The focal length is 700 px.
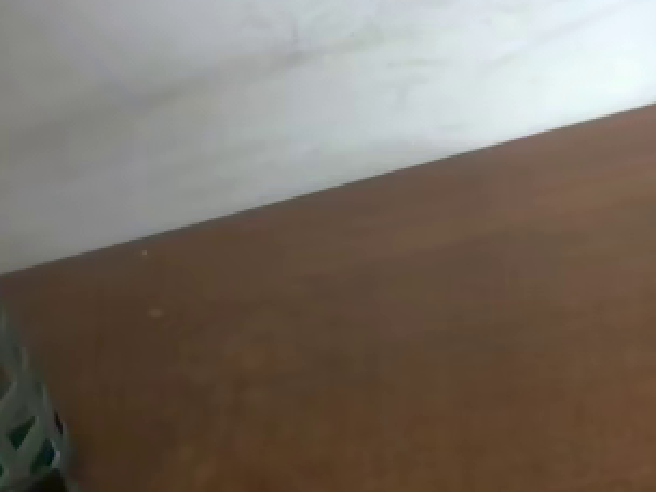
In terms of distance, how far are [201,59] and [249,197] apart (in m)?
0.134

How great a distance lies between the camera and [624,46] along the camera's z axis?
550 millimetres

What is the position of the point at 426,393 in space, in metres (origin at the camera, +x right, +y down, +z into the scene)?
(0.053, 0.079, 0.368)

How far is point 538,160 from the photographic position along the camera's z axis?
1.813ft

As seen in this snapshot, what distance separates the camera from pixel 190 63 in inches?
24.70

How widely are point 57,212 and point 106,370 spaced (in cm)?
26.8

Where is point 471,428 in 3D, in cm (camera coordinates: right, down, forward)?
(7.0, 8.9, 33.4)

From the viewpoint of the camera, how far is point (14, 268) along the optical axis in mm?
774

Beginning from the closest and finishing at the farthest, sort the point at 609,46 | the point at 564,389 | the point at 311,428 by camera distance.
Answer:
the point at 564,389 < the point at 311,428 < the point at 609,46

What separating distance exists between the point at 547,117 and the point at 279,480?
39.3 centimetres

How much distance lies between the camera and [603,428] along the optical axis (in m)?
0.302

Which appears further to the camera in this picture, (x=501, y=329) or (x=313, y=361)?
(x=313, y=361)

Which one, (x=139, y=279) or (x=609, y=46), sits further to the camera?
(x=139, y=279)

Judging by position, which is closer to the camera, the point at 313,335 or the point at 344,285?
the point at 313,335

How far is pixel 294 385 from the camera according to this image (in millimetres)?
419

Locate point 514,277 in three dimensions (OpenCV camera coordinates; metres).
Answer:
(0.117, 0.020, 0.427)

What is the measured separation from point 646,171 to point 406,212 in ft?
0.606

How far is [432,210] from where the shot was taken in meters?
0.545

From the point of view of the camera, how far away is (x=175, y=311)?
1.822 ft

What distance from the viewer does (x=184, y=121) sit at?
65.7 cm

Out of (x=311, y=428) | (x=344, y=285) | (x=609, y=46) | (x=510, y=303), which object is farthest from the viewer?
(x=609, y=46)

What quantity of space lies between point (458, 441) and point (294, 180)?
38.2cm

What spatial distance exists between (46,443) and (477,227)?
0.300 metres
